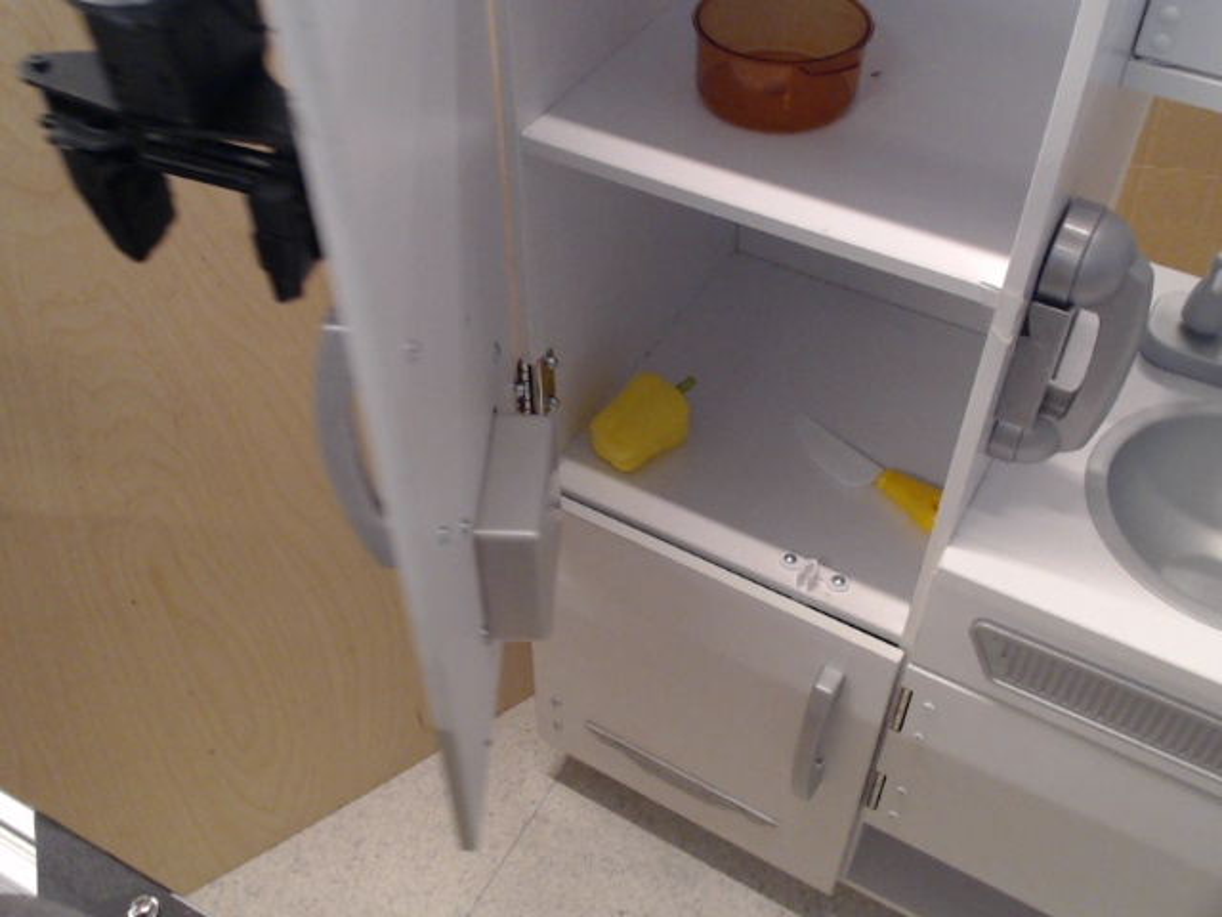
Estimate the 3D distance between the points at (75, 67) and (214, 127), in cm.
5.0
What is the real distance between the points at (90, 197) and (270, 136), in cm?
7.5
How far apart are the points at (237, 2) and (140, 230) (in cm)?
9.4
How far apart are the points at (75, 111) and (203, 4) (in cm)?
7.6
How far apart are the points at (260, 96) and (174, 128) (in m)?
0.027
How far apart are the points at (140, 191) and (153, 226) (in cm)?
1.7
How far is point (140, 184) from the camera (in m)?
0.385
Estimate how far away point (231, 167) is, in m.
0.359
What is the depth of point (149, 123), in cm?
34.1
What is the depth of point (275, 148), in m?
0.340
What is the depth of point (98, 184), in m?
0.366
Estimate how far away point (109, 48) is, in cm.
32.0
